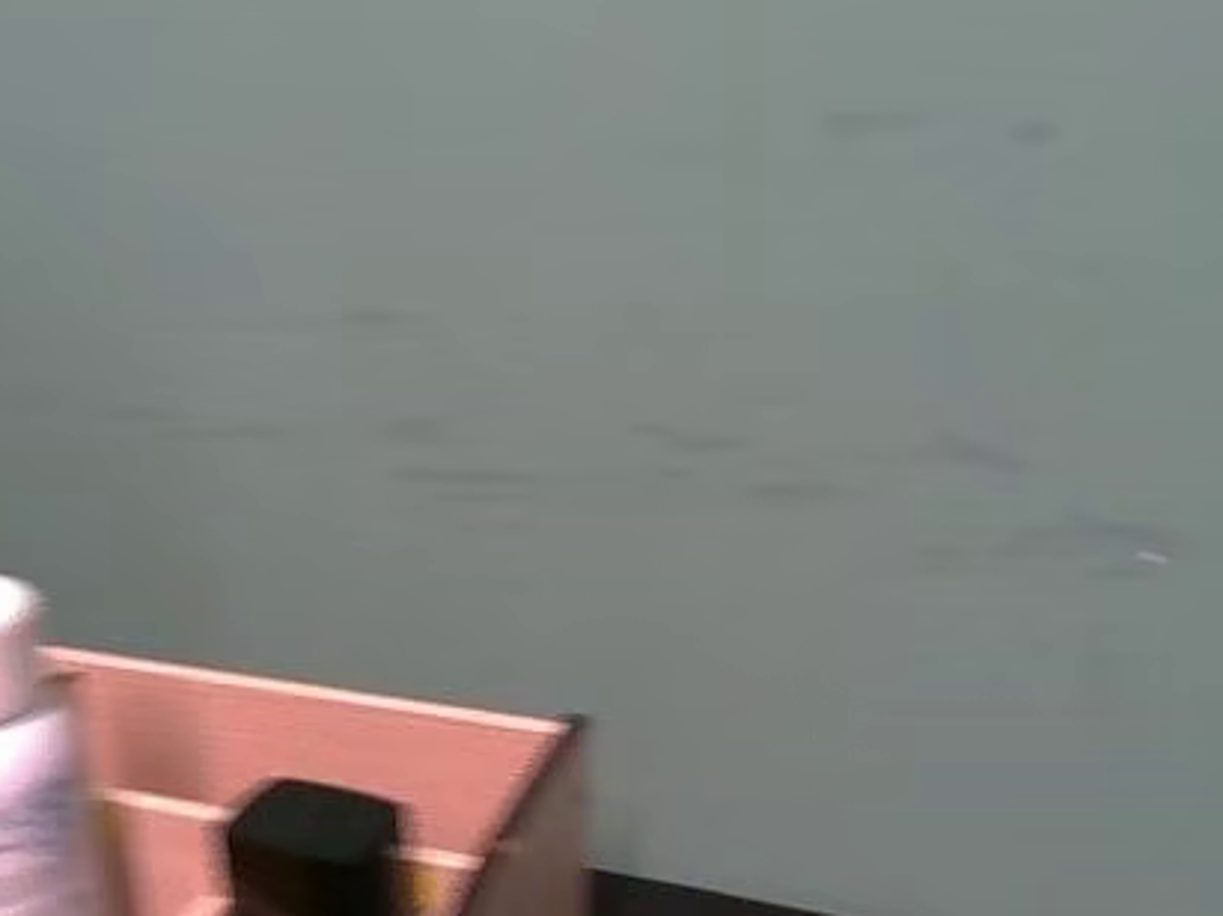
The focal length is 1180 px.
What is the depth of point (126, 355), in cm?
48.4
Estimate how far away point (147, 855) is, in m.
0.309
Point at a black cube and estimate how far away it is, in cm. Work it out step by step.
Location: (316, 869)
Edge pixels: (230, 895), (409, 895)
Size in pixels = 409 - 230 = 179 px
Real size ≈ 3.9 cm
Depth = focal length * real size / size in pixels = 1180 * 3.9 / 179 = 25.7 cm
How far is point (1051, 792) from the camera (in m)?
0.423
